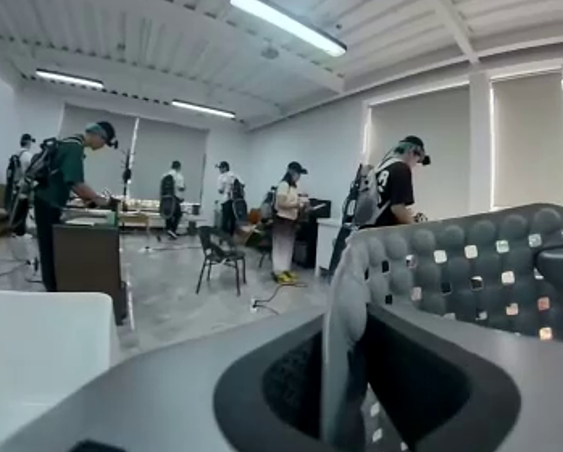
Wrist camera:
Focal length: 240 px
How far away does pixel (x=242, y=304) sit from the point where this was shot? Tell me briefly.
Approximately 250 cm.
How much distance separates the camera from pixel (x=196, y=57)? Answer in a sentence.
Pixel (x=196, y=57) sits about 314 cm away.
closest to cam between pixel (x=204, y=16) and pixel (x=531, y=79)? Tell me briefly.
Pixel (x=531, y=79), it seems.
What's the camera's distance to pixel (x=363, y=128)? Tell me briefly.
322 cm or so.
